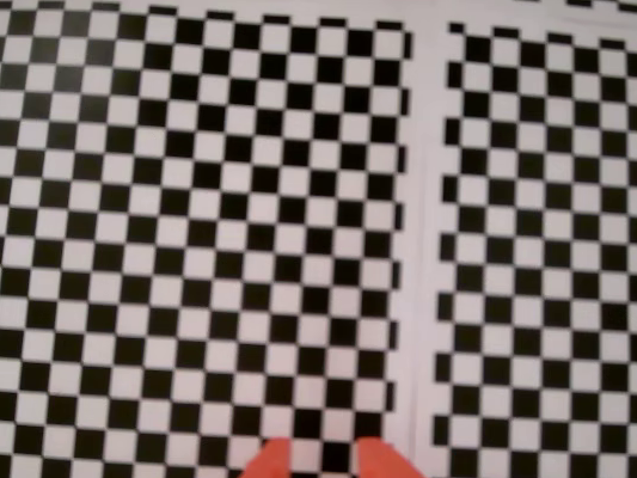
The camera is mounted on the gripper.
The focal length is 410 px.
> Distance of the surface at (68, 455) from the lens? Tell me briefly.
About 89mm from the camera.
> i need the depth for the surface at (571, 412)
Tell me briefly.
Depth: 88mm.
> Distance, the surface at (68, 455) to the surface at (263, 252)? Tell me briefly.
Straight line: 59mm.
